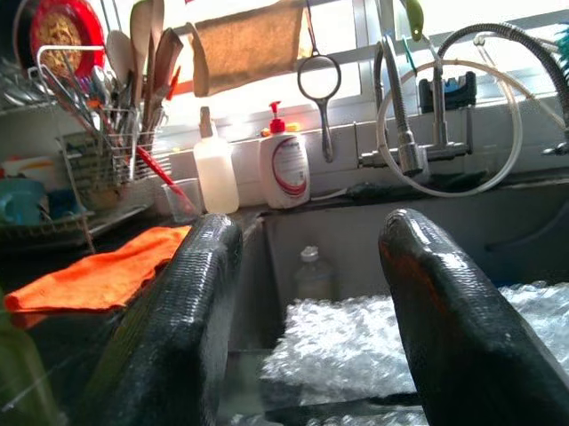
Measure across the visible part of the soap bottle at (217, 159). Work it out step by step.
True span: about 6.3 cm
Opposite edges: (197, 163), (230, 157)
Span in the image = sqrt((230 - 197)^2 + (163 - 157)^2) = 34 px
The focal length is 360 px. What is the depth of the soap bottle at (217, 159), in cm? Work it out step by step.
Depth = focal length * true span / span in the image = 360 * 6.3 / 34 = 66.7 cm
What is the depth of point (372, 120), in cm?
70.0
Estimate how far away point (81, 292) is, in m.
0.392
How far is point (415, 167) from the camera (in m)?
0.403
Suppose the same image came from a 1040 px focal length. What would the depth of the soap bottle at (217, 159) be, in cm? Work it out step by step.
Depth = focal length * true span / span in the image = 1040 * 6.3 / 34 = 192.7 cm
